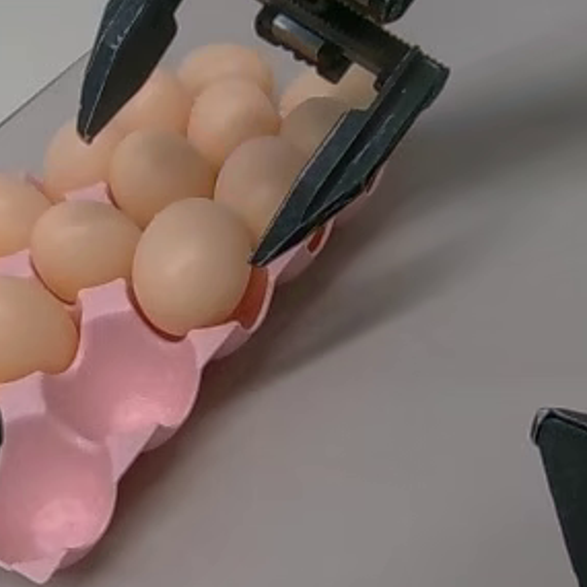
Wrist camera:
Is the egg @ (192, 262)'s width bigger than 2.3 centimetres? yes
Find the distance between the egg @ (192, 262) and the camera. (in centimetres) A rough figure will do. 26 centimetres
